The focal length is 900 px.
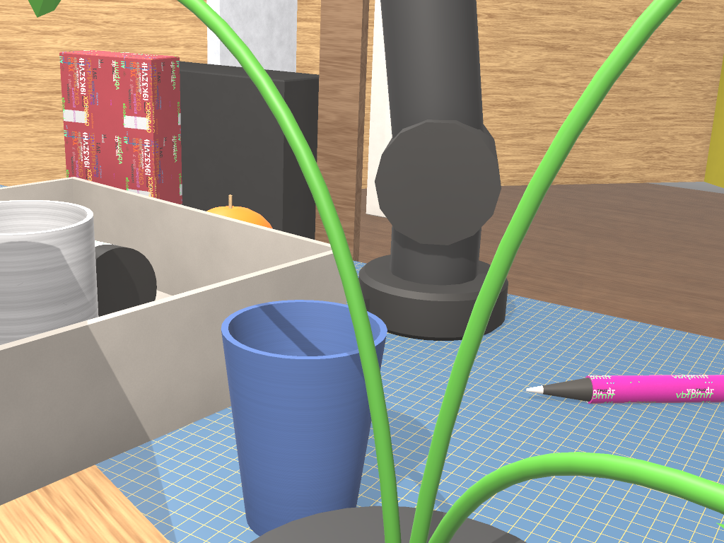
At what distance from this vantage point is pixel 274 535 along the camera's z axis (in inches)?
9.72

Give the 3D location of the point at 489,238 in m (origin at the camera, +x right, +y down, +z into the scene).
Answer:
(0.487, -0.125, 3.422)

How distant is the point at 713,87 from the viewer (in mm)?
4563

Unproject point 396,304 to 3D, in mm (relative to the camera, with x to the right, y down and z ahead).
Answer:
(24, 23, 629)

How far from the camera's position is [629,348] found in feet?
2.076

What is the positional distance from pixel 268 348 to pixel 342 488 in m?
0.074

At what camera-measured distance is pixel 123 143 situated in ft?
2.383

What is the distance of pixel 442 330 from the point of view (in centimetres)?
62.6

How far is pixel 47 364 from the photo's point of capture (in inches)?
16.37

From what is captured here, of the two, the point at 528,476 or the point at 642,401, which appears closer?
the point at 528,476

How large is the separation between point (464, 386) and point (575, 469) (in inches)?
1.83

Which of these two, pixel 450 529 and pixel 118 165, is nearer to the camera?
pixel 450 529

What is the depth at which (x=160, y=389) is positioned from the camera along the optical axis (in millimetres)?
475

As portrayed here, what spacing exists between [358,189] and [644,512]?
2092 millimetres

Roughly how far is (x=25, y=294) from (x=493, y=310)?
0.325 m

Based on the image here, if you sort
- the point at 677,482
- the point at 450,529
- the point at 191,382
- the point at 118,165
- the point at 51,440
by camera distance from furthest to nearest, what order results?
the point at 118,165
the point at 191,382
the point at 51,440
the point at 450,529
the point at 677,482

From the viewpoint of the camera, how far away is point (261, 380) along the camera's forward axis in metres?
0.363

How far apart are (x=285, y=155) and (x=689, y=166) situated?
9.626ft

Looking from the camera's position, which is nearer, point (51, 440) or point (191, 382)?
point (51, 440)

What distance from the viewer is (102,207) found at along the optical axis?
0.727m

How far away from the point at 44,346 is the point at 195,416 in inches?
4.39

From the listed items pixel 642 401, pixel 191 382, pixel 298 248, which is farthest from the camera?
pixel 298 248

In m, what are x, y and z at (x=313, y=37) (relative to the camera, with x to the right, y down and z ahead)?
(-0.212, -1.028, 3.934)
